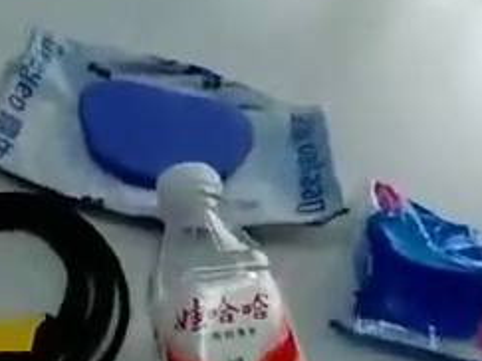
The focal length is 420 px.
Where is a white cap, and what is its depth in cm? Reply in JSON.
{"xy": [189, 183], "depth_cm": 18.9}
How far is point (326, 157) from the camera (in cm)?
25.9
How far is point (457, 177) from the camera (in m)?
0.323
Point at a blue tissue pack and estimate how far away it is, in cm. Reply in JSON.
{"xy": [445, 288], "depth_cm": 21.9}
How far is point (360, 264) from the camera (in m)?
0.216
